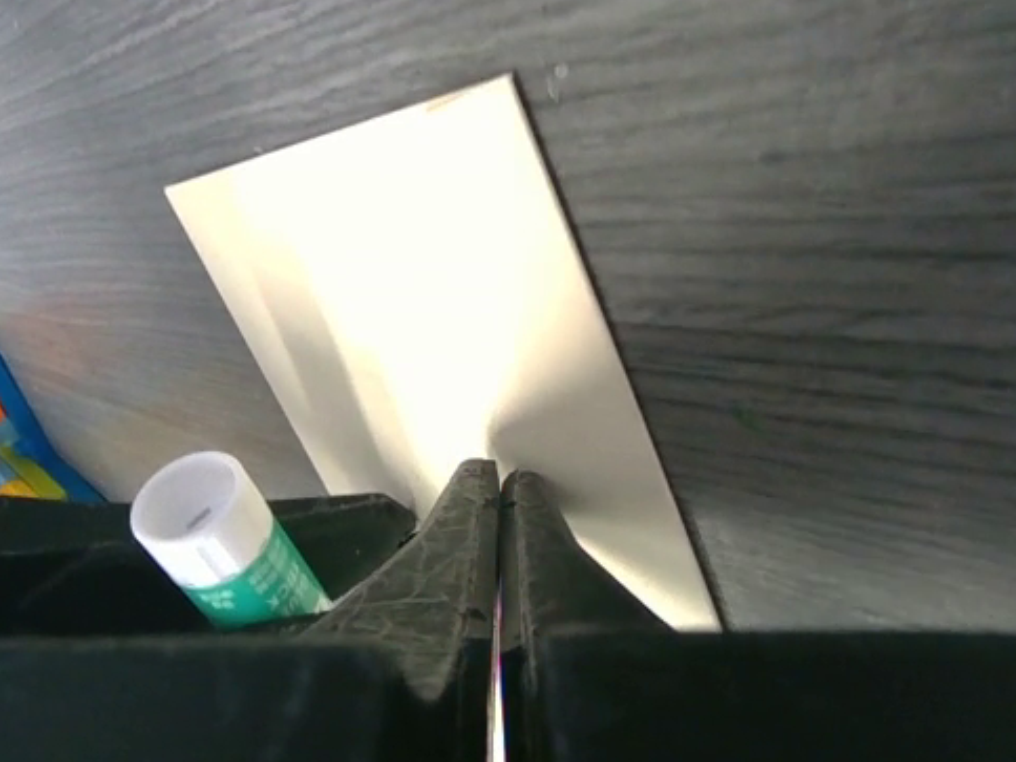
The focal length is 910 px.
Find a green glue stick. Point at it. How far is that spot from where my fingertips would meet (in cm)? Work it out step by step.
Where the fingertips would meet: at (501, 484), depth ~ 14.9 cm
Green glue stick: at (206, 530), depth ~ 14.1 cm
Ahead = object depth - fingertip depth = 14.1 - 14.9 = -0.8 cm
Right of the fingertips ~ -4.6 cm
Down from the fingertips ~ 0.6 cm
Distance = sqrt(ahead**2 + right**2 + down**2) = sqrt((-0.8)**2 + (-4.6)**2 + 0.6**2) = 4.7 cm
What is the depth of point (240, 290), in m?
0.19
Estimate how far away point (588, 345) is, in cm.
12.1
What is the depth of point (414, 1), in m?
0.11
